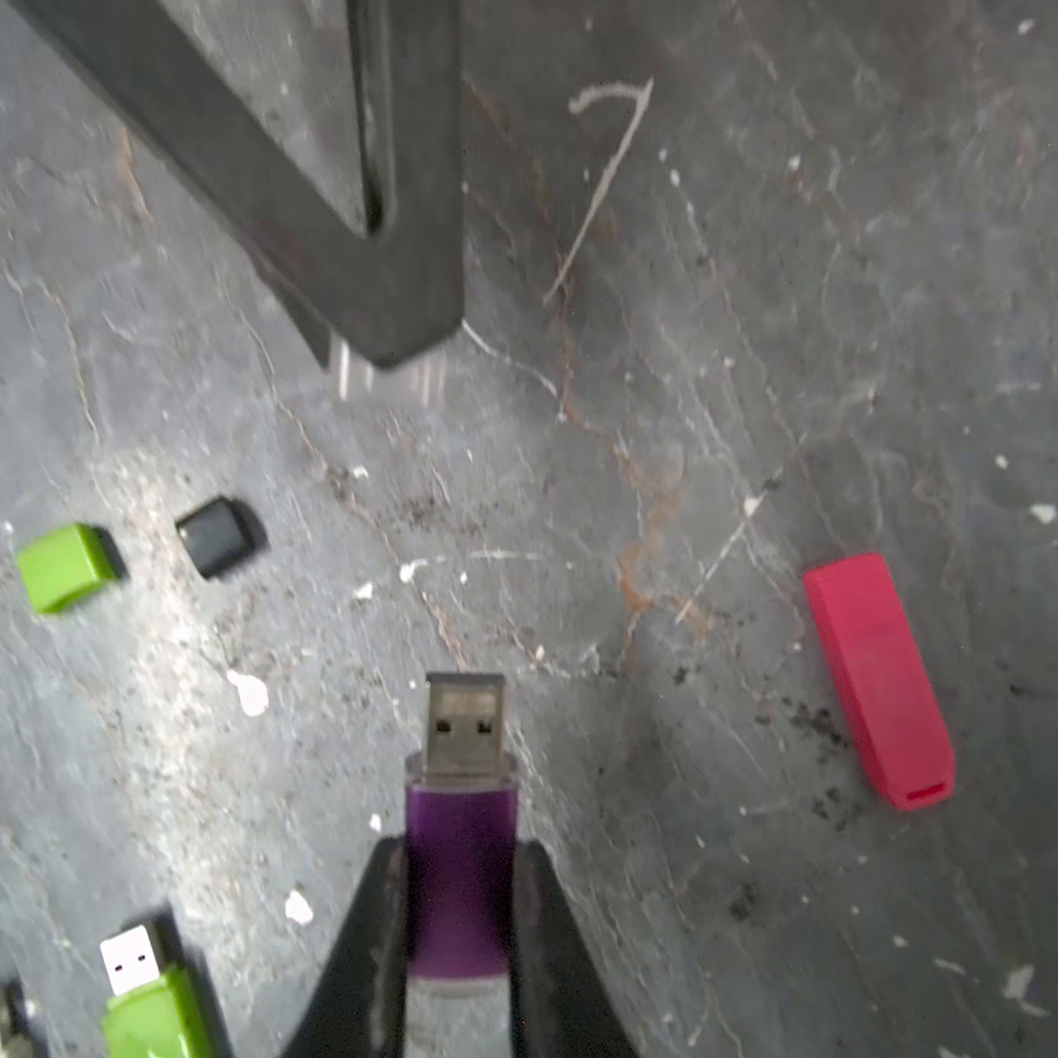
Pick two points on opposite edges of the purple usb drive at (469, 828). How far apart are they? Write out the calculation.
Real span ≈ 1.6 cm
Endpoints: (406, 828), (516, 828)
Span in the image = 516 − 406 = 110 px
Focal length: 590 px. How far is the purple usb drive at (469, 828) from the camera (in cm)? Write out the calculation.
Distance = focal length × real span / span in the image = 590 × 1.6 / 110 = 8.6 cm
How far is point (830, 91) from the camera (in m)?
0.171
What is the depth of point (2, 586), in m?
0.160
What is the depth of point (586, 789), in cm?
15.4
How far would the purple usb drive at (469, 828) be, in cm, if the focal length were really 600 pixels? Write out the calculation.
Distance = focal length × real span / span in the image = 600 × 1.6 / 110 = 8.7 cm
